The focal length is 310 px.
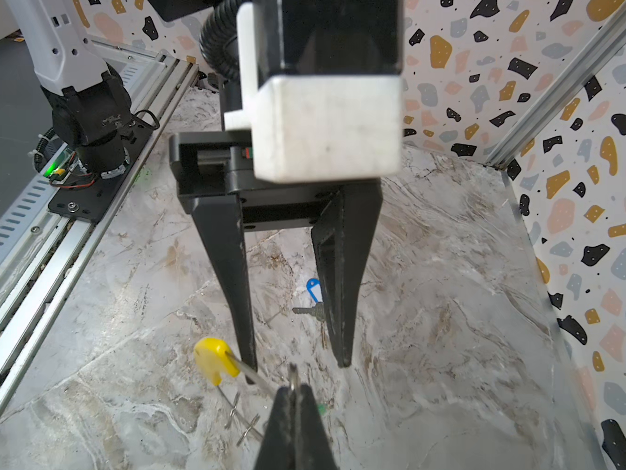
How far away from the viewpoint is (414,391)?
0.431m

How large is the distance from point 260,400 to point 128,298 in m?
0.206

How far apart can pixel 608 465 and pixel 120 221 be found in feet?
2.470

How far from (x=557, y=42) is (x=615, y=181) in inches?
10.06

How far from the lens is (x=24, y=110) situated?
49.7 cm

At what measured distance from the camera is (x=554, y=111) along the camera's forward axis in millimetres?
655

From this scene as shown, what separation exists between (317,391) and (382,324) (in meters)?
0.132

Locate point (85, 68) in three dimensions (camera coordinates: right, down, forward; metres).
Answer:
(-0.267, -0.183, 0.345)

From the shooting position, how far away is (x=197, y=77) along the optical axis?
26.60 inches

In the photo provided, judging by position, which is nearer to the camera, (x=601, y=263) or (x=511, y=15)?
(x=601, y=263)

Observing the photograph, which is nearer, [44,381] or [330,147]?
[330,147]

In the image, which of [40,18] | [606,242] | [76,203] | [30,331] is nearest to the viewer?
[40,18]

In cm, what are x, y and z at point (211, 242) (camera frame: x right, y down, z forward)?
(-4.3, 0.3, 13.1)

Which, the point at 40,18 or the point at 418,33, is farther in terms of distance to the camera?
the point at 418,33

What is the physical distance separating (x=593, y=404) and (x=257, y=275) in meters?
0.528

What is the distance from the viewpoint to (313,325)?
0.441 metres

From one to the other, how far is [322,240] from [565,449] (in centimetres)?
49.7

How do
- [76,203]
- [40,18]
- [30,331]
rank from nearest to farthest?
[40,18] → [30,331] → [76,203]

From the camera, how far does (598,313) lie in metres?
0.517

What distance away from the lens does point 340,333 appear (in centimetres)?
15.3

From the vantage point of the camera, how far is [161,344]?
1.243 ft

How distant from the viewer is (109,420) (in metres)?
0.330

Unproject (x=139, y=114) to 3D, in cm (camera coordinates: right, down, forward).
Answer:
(-31.9, -20.7, 55.0)
